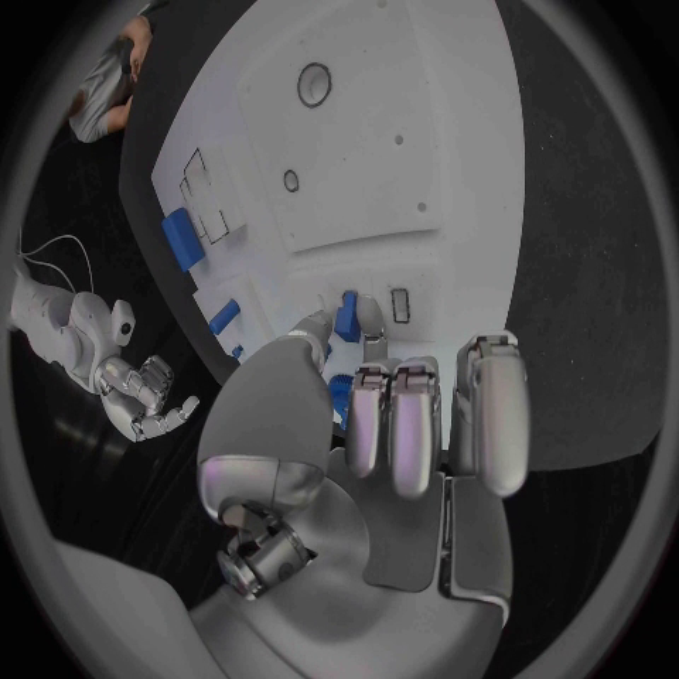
distance from camera to pixel [470, 232], in cm?
Answer: Roughly 8.5 centimetres.
Any small blue peg in view? Answer yes or no.
Answer: Yes.
